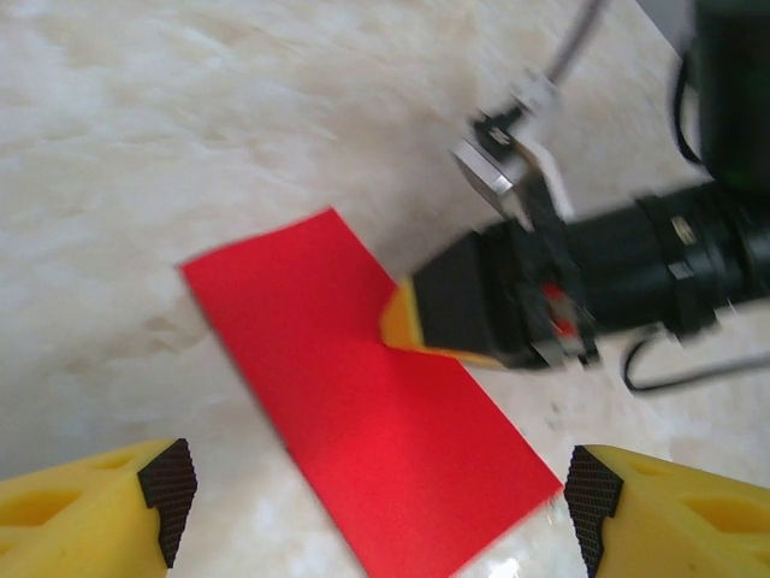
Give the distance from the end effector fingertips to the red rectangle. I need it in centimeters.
14.4
